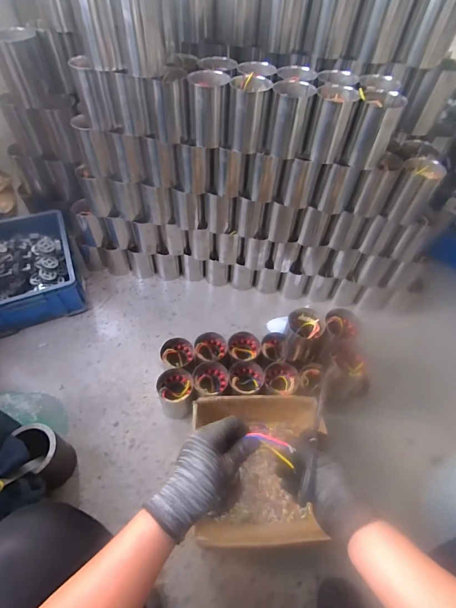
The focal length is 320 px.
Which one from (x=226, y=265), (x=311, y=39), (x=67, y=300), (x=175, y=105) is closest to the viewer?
(x=175, y=105)

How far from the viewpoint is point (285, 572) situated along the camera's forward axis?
68.7 centimetres

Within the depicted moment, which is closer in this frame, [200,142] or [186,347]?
[200,142]

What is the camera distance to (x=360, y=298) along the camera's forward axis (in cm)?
113.1

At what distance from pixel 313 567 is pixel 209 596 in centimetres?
22.5

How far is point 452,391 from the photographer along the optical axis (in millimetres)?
966

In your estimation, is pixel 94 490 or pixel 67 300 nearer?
pixel 94 490

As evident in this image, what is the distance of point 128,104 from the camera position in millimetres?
740

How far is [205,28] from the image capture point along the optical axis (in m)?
0.86

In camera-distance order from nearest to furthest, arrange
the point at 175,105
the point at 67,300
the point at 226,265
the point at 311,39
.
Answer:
the point at 175,105, the point at 311,39, the point at 67,300, the point at 226,265

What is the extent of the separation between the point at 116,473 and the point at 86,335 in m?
0.41

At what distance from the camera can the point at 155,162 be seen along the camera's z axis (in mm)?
842

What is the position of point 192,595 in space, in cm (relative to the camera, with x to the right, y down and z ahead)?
(-7.4, 60.5, 67.2)

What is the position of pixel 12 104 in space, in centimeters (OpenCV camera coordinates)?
(-62.4, -57.7, 93.6)

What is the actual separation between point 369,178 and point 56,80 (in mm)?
966

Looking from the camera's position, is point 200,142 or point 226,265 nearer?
point 200,142

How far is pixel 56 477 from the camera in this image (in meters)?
0.76

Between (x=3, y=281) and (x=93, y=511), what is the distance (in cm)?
77.3

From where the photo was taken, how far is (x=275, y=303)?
3.861 feet

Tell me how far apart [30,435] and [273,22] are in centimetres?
113.8

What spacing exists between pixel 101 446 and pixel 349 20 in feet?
4.01

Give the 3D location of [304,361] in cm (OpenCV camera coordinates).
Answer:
(20.6, 15.7, 87.5)

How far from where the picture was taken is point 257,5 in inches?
31.69
